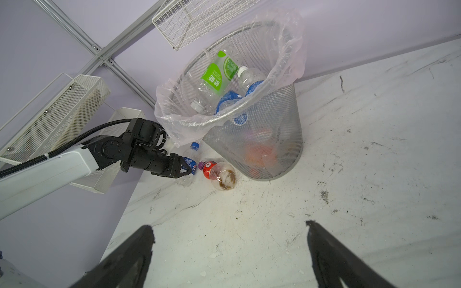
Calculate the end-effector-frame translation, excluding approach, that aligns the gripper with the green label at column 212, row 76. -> 3 cm to the left; 4 cm up
